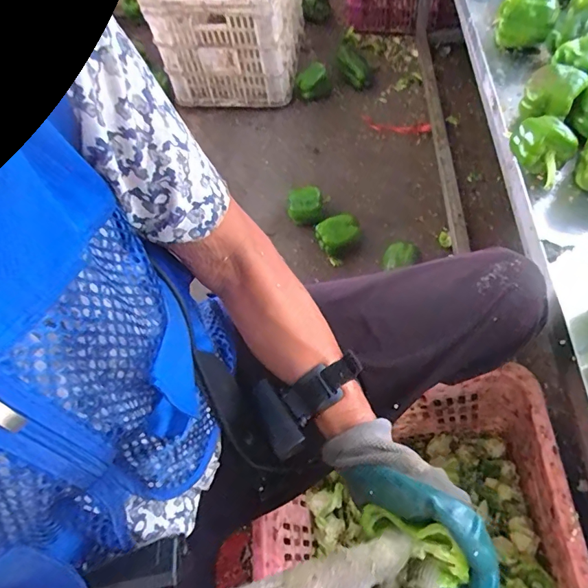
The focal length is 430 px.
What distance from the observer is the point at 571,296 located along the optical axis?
547 mm

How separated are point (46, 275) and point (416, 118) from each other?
42.57 inches

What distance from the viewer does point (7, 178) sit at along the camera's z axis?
21.7 centimetres

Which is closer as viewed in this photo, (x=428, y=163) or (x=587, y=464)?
(x=587, y=464)

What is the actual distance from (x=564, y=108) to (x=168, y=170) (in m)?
0.511

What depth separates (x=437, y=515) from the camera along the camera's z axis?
303 millimetres

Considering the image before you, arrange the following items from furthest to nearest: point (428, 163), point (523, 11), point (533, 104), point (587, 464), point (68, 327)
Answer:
point (428, 163), point (523, 11), point (533, 104), point (587, 464), point (68, 327)

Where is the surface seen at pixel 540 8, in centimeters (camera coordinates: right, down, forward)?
(35.6, -40.8, 61.2)

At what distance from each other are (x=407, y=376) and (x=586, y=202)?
13.39 inches

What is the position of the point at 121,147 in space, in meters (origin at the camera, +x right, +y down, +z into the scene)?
(-0.105, -0.091, 0.291)

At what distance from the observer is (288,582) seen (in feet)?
0.901

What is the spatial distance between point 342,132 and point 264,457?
3.040 ft

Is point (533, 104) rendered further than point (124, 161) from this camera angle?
Yes

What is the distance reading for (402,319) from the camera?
40.6 centimetres

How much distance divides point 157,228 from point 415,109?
100.4cm

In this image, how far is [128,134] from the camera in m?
0.288

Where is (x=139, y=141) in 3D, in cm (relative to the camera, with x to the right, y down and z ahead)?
(-9.5, -9.5, 29.3)

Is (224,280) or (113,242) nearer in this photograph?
(113,242)

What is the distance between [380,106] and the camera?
3.796 ft

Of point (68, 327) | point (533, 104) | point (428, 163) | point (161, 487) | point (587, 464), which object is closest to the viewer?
point (68, 327)

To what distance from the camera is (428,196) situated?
3.356 ft

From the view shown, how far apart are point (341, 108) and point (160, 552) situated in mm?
1114

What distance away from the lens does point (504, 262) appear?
396 millimetres
